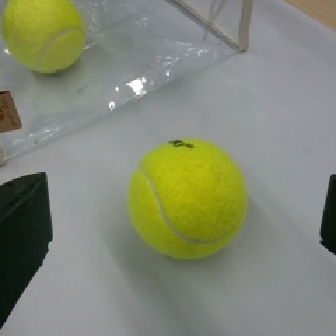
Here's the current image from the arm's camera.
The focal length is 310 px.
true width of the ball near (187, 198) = 6.2 cm
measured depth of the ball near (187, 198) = 14.2 cm
